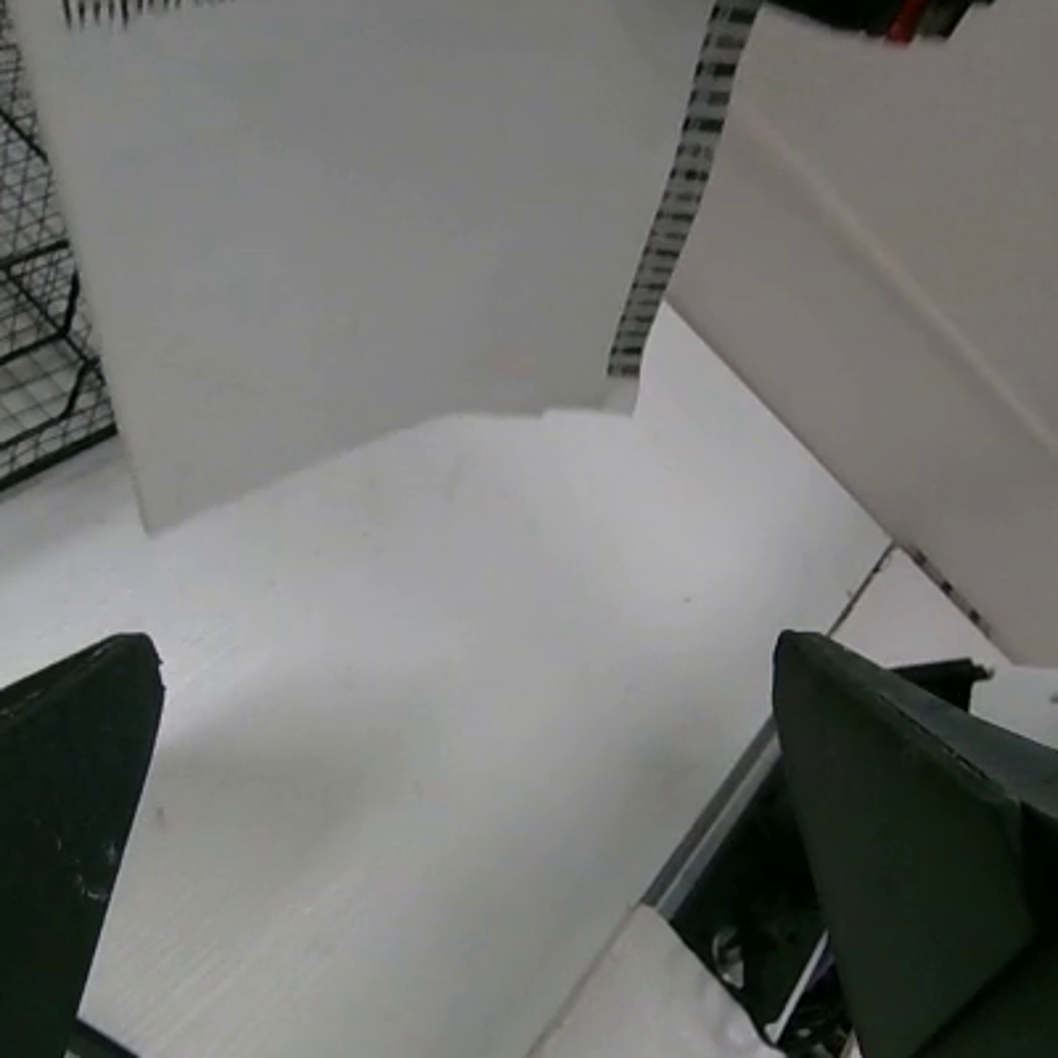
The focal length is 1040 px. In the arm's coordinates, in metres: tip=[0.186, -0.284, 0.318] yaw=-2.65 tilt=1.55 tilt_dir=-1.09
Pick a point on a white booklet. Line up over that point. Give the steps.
White booklet: at (361, 183)
Spot straight below the gripper: (83, 1055)
Gap right in the image ~ -0.014 m, ignoring height (the point only appears right of the landing spot because of the viewpoint)
Gap up in the image ~ 0.161 m
Image right, in the arm's axes = (cos(yaw), sin(yaw)) = (cos(-2.65), sin(-2.65)) = (-0.882, -0.472)
Image up, in the arm's axes = (-sin(yaw), cos(yaw)) = (0.472, -0.882)
Move = gap right * image right + gap up * image up = -0.014 * (-0.882, -0.472) + 0.161 * (0.472, -0.882) = (0.088, -0.135) m
Goal = tip + move = (0.186, -0.284) + (0.088, -0.135) = (0.274, -0.419) m
Length of the move = sqrt(0.088**2 + (-0.135)**2) = 0.161 m
Already lined up (within 0.02 m)? 0.161 >= 0.02, so no
